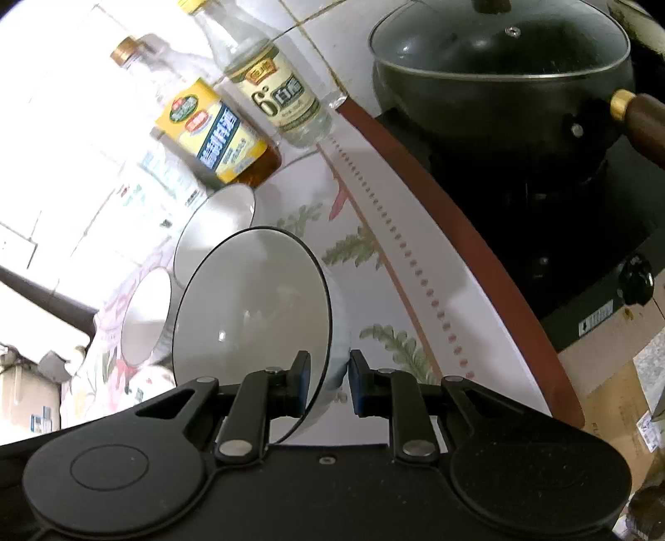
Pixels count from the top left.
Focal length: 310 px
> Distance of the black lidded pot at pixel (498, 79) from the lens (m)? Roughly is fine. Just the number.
0.13
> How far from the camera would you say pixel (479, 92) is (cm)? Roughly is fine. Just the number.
15
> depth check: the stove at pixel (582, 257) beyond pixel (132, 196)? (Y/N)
N.
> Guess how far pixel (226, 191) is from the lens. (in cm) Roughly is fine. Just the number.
31
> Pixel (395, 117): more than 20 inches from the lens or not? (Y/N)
N.
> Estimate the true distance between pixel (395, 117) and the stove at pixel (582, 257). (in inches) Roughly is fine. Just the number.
12
